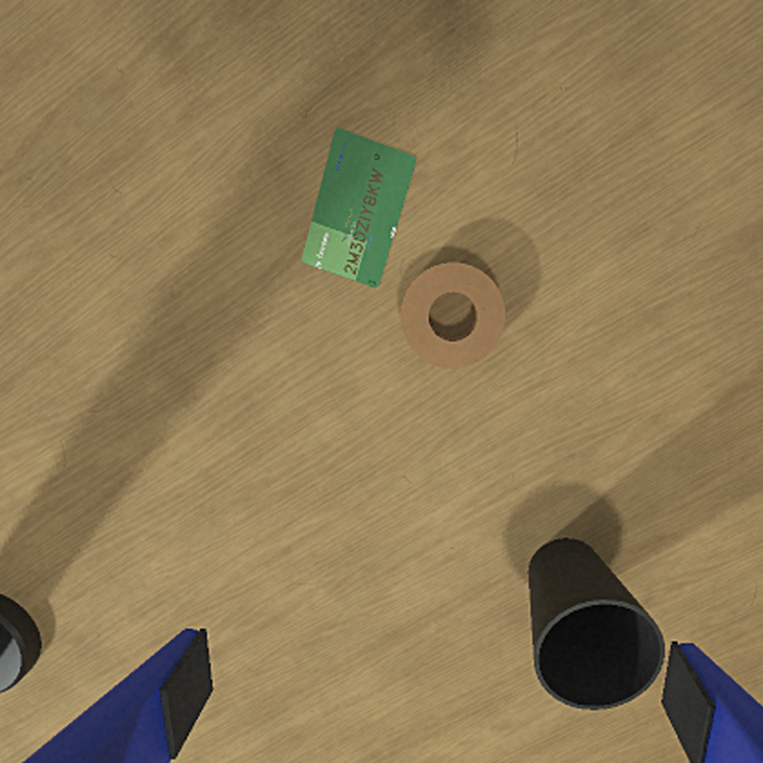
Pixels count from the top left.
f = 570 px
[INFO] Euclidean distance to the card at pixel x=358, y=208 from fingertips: 32 cm
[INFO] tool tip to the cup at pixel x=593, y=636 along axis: 25 cm
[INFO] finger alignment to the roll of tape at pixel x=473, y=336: 2 cm right; 4 cm up
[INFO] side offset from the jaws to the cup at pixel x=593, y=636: 11 cm right
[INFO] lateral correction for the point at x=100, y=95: 21 cm left
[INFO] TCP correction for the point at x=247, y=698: 17 cm left; 27 cm down
